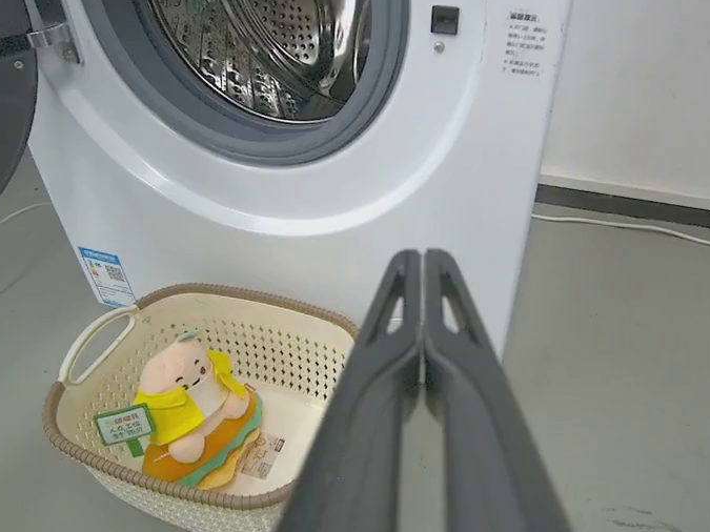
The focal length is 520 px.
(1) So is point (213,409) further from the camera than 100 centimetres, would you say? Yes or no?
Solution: no
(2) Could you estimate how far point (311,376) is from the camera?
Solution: Depth: 67.7 centimetres.
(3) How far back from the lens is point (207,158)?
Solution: Point (207,158) sits about 59.3 centimetres away.
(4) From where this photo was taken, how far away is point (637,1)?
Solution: The depth is 76.1 centimetres.
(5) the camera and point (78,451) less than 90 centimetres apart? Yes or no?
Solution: yes
